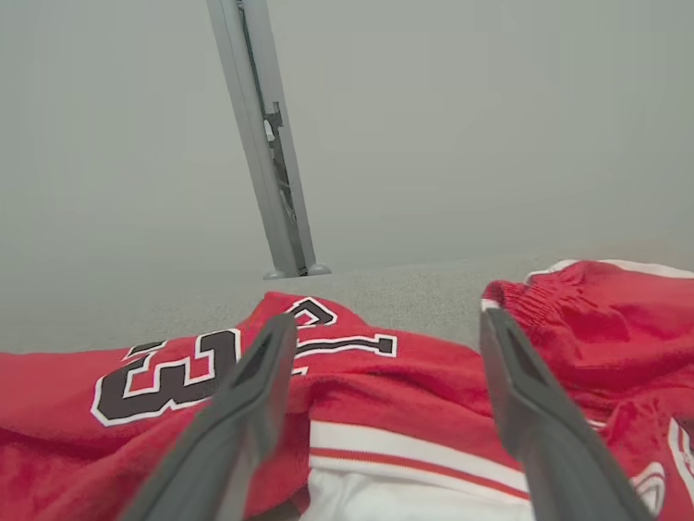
Work out how far point (x=246, y=241) is from the camera's viewpoint. Measure in millimeters. Leave out the unit. 741
Give an estimate of the distance between point (x=618, y=227) and point (x=331, y=303). Measure in millimeters. Leave out the unit. 624
i need the depth for point (x=462, y=72)
Measure in millimeters. Leave out the unit. 622
Point (x=249, y=217): less than 1000mm from camera? Return a boolean. True
How far from the camera would you say point (x=331, y=303) is in millimeters? Leave out the unit. 260
From the camera's point of view, is point (x=519, y=59) or point (x=410, y=353) farther away? point (x=519, y=59)
How far does point (x=618, y=227) lie from the point of view of this shot in millimeters? Leave out the unit. 697
